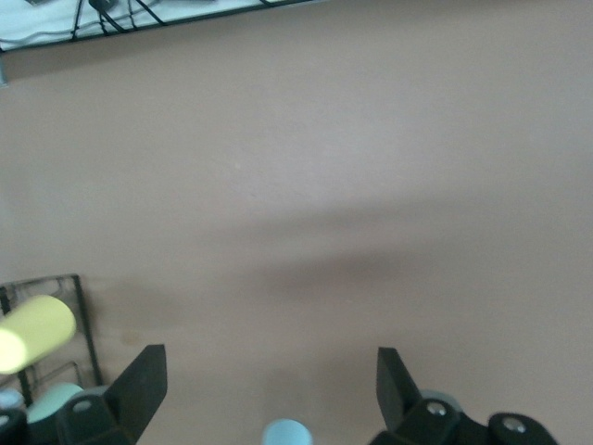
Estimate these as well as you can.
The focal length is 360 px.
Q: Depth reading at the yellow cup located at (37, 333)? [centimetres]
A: 44.0 cm
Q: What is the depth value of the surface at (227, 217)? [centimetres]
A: 53.7 cm
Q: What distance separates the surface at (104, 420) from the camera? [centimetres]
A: 10.1 cm
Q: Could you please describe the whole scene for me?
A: The view is mostly a plain beige surface with soft shadows and reflections. A dark wire rack or basket with a yellow cylinder and pale blue-green items is at the lower left, and dark wire-like pieces are at the top left. Two black gripper fingers reach in from the bottom edge, with a rounded light blue object between them.
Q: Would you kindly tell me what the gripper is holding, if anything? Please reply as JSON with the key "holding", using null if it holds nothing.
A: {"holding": null}
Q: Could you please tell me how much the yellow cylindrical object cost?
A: Sorry, the photo can't show that.
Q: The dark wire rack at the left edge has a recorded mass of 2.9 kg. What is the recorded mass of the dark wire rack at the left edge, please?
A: 2.9 kg
